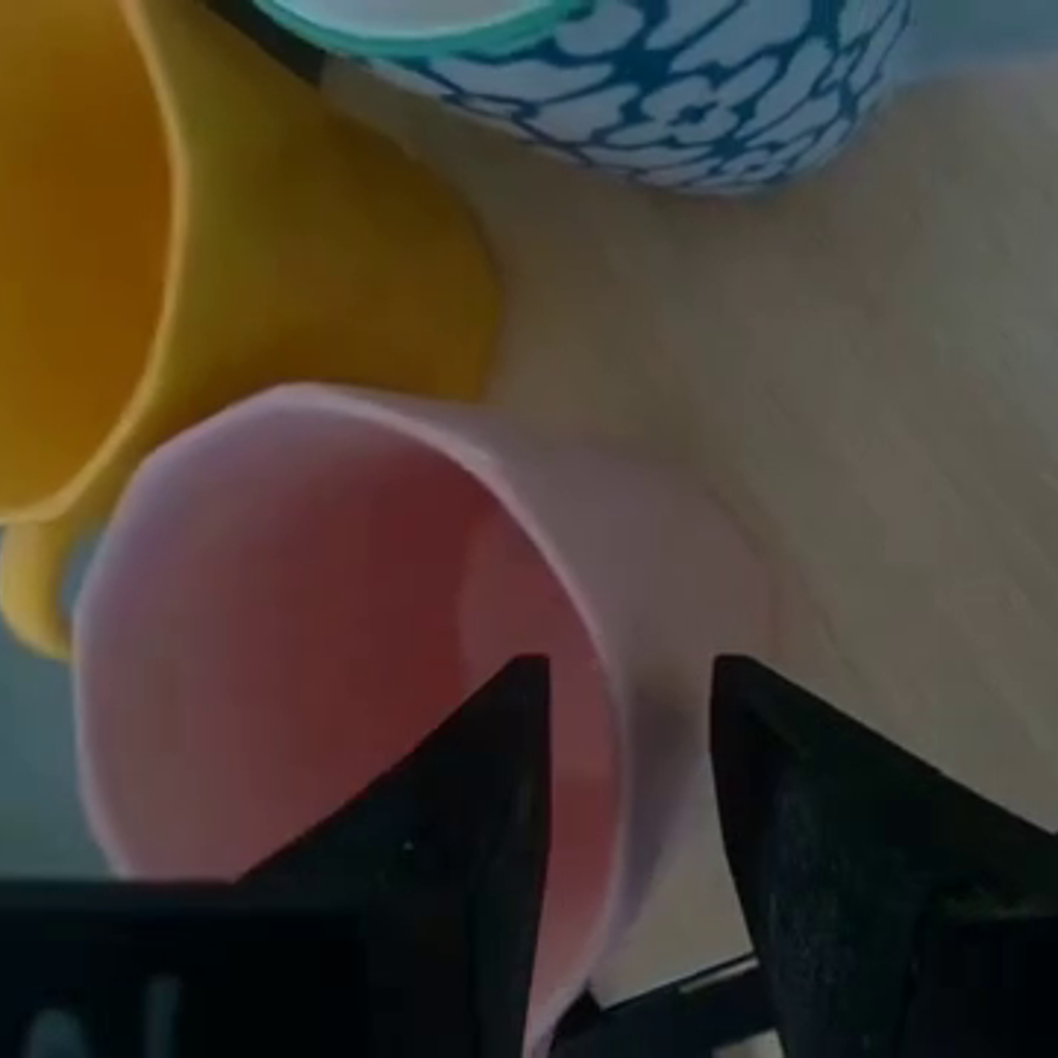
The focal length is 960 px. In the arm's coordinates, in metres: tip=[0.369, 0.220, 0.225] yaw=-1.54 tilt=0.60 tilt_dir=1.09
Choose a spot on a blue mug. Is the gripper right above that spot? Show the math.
Blue mug: pixel (703, 98)
Where the gripper would land: (840, 611)
Offset right in the image ≈ 0.000 m
Offset up in the image ≈ 0.073 m
Image right, in the arm's axes = (cos(yaw), sin(yaw)) = (cos(-1.54), sin(-1.54)) = (0.031, -1.000)
Image up, in the arm's axes = (-sin(yaw), cos(yaw)) = (1.000, 0.031)
Move = offset right × image right + offset up × image up = 0.000 × (0.031, -1.000) + 0.073 × (1.000, 0.031) = (0.073, 0.002) m
New position = tip + move = (0.369, 0.220) + (0.073, 0.002) = (0.442, 0.222) m
Distance to move = √(0.073² + 0.002²) = 0.073 m
Lined up (within 0.02 m)? 0.073 ≥ 0.02, so no
